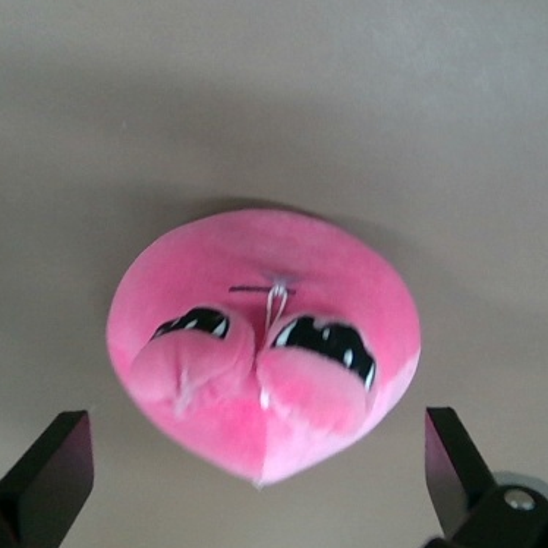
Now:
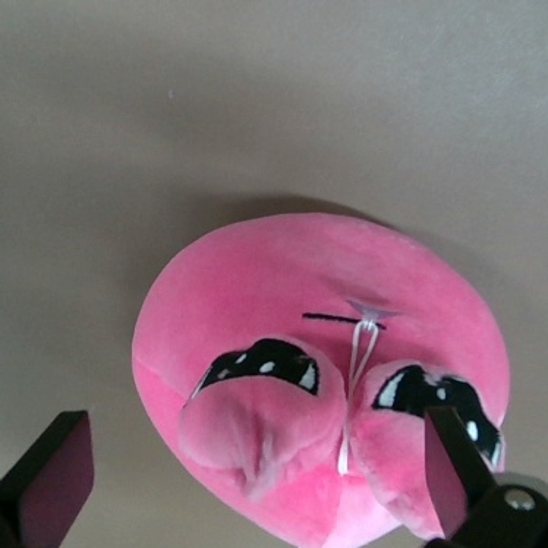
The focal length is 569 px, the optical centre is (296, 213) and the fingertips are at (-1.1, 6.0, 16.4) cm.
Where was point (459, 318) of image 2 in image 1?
[362, 282]
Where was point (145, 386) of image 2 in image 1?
[117, 361]
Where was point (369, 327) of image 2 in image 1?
[280, 292]
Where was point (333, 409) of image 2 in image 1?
[238, 348]
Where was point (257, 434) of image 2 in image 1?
[177, 369]
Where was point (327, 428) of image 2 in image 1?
[233, 361]
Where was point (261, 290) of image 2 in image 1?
[197, 273]
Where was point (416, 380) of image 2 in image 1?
[306, 325]
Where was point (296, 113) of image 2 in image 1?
[229, 128]
